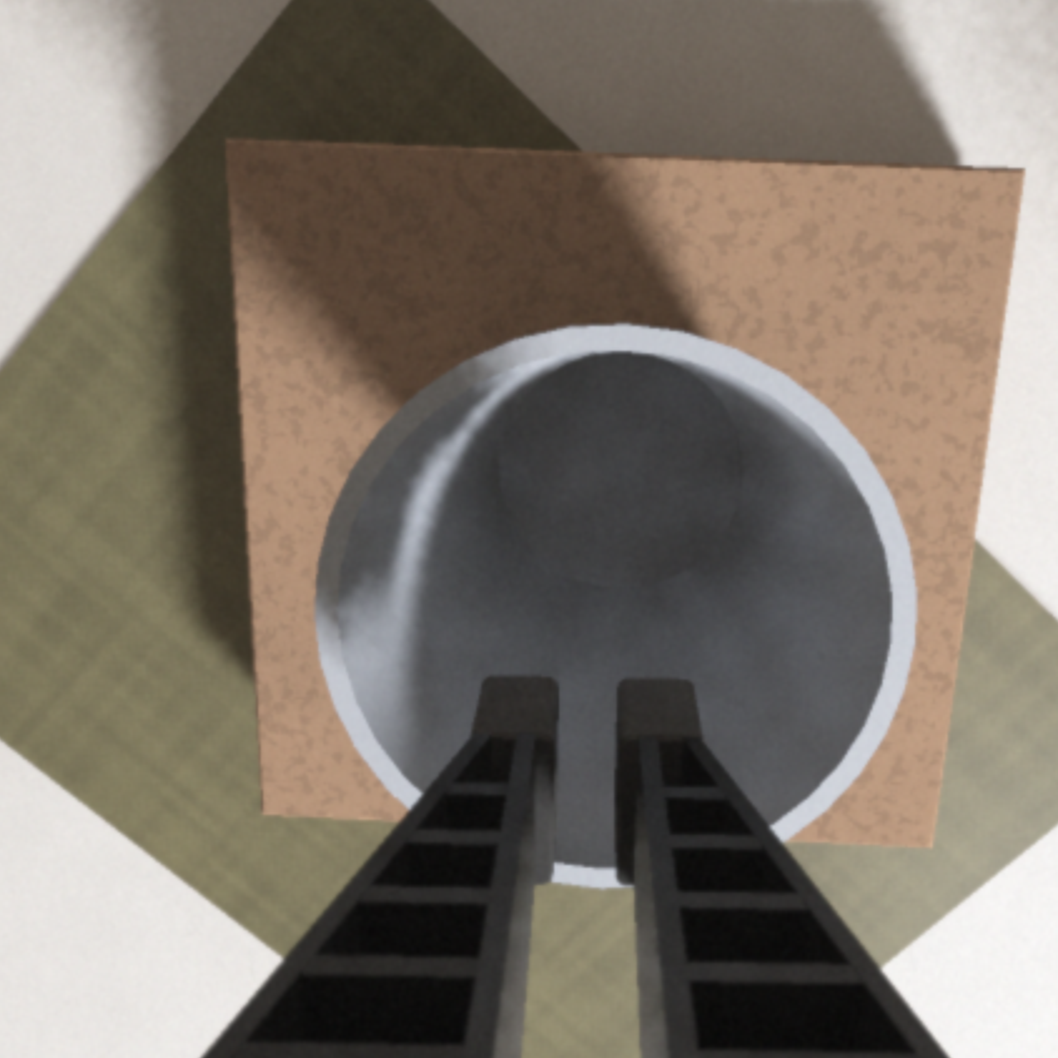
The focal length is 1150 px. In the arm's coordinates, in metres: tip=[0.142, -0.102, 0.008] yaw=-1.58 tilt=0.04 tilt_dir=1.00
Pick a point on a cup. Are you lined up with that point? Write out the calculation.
Cup: pixel (620, 572)
Where the gripper would land: (603, 552)
Error right in the image ≈ 0.003 m
Error up in the image ≈ -0.004 m
Image right, in the arm's axes = (cos(yaw), sin(yaw)) = (cos(-1.58), sin(-1.58)) = (-0.009, -1.000)
Image up, in the arm's axes = (-sin(yaw), cos(yaw)) = (1.000, -0.009)
Move = error right × image right + error up × image up = 0.003 × (-0.009, -1.000) + (-0.004) × (1.000, -0.009) = (-0.004, -0.003) m
Target = tip + move = (0.142, -0.102) + (-0.004, -0.003) = (0.138, -0.105) m
Distance to move = √((-0.004)² + (-0.003)²) = 0.005 m
Lined up (within 0.02 m)? 0.005 < 0.02, so yes
